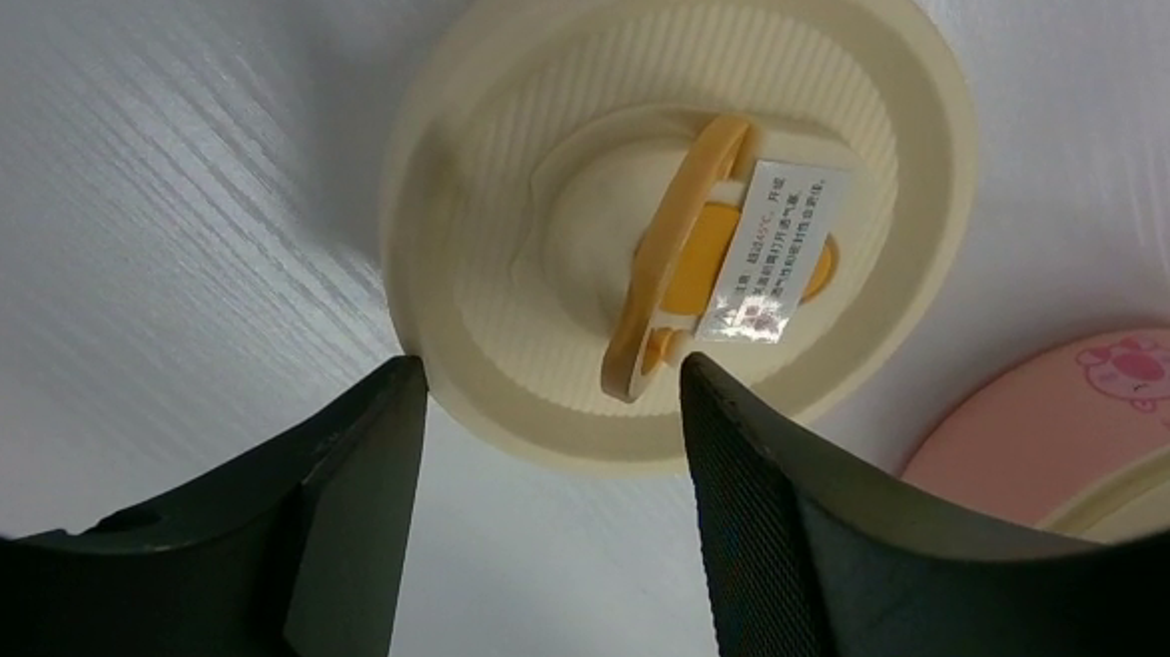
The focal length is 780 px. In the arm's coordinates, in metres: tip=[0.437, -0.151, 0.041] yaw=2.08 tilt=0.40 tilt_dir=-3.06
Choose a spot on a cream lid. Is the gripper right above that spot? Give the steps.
Cream lid: pixel (492, 172)
Where the gripper would land: (538, 343)
Gap right in the picture ≈ -0.008 m
Gap up in the picture ≈ 0.039 m
Picture right, in the arm's axes = (cos(yaw), sin(yaw)) = (cos(2.08), sin(2.08)) = (-0.487, 0.873)
Picture up, in the arm's axes = (-sin(yaw), cos(yaw)) = (-0.873, -0.487)
Move = gap right × picture right + gap up × picture up = -0.008 × (-0.487, 0.873) + 0.039 × (-0.873, -0.487) = (-0.030, -0.026) m
Goal = tip + move = (0.437, -0.151) + (-0.030, -0.026) = (0.407, -0.177) m
Distance to move = √((-0.030)² + (-0.026)²) = 0.040 m
Lined up (within 0.02 m)? 0.040 ≥ 0.02, so no
